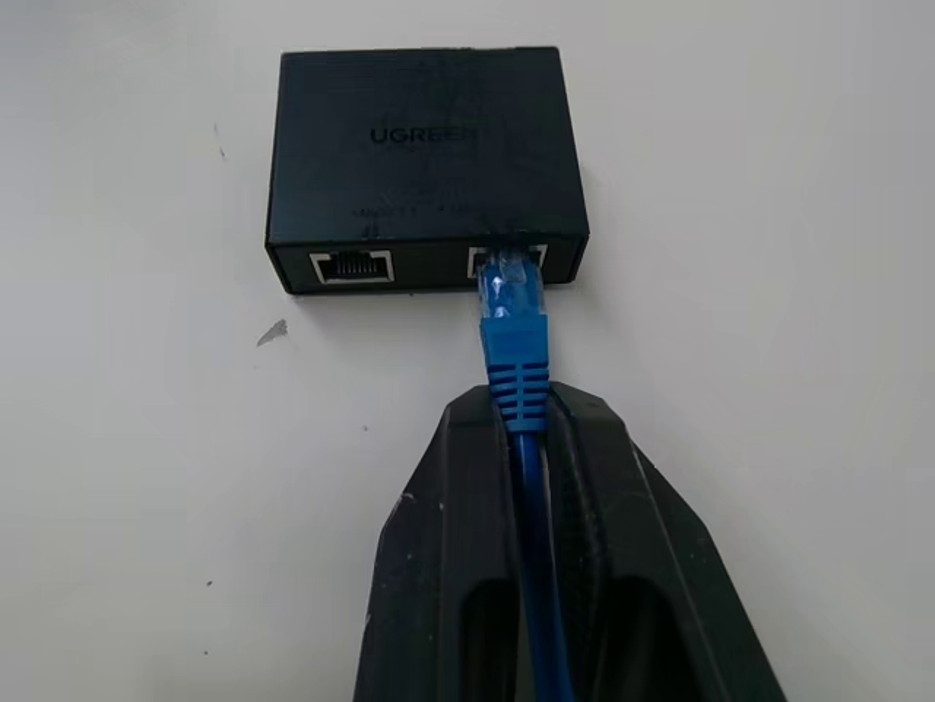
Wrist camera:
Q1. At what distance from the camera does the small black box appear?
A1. 10.6 cm.

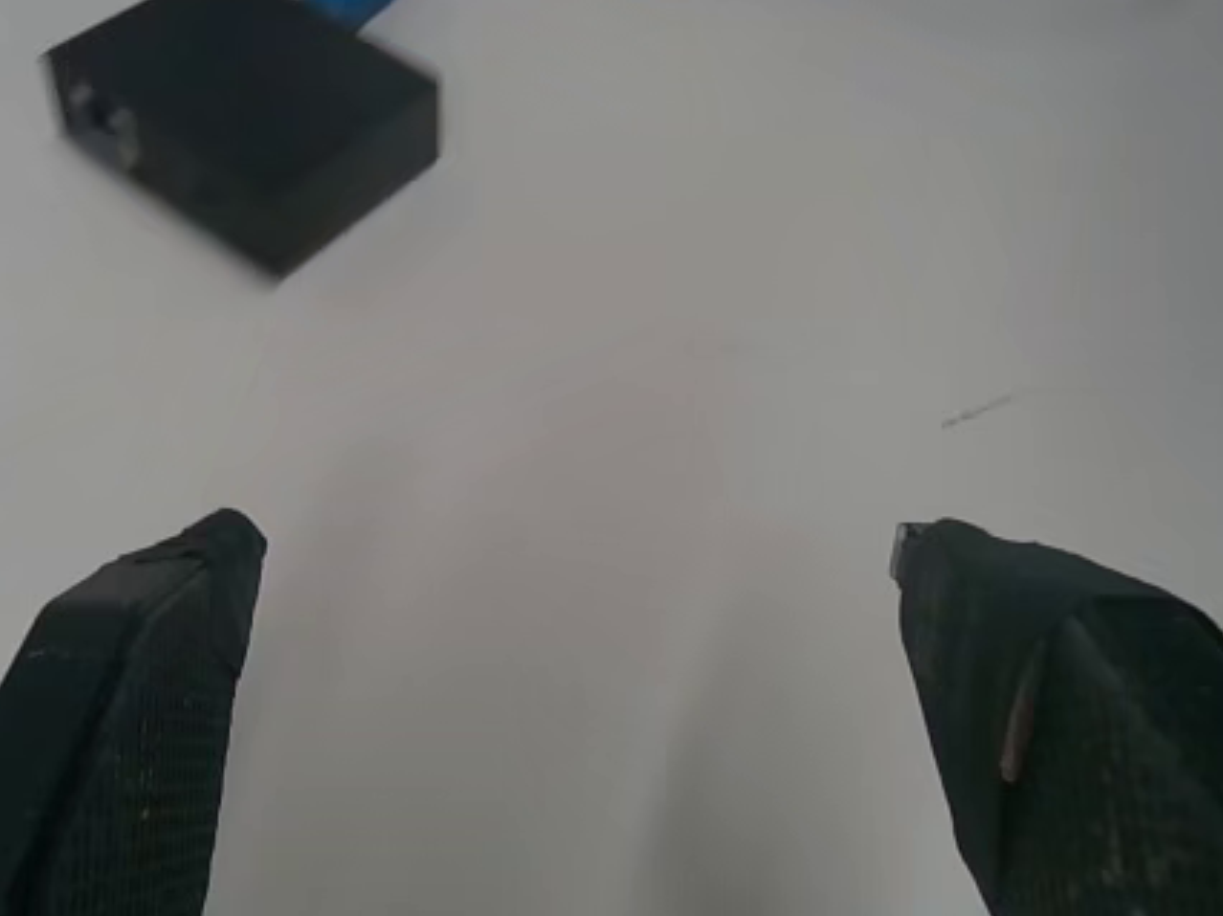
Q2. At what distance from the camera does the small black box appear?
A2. 22.6 cm.

